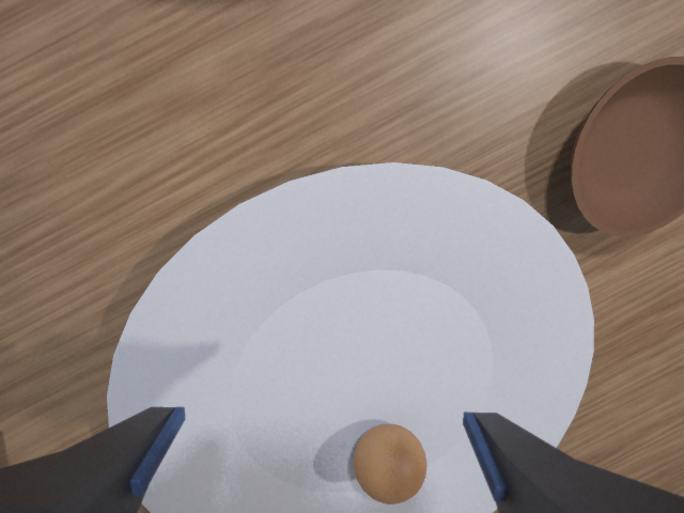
distance gripper fingertips→the bowl located at (633, 152)?
=> approx 197 mm
distance gripper fingertips→the plate located at (354, 340)?
=> approx 104 mm
distance gripper fingertips→the ball located at (390, 464)?
=> approx 116 mm
distance gripper fingertips→pixel (57, 429)?
=> approx 168 mm
distance gripper fingertips→pixel (55, 236)?
=> approx 138 mm
distance gripper fingertips→pixel (319, 508)?
=> approx 174 mm
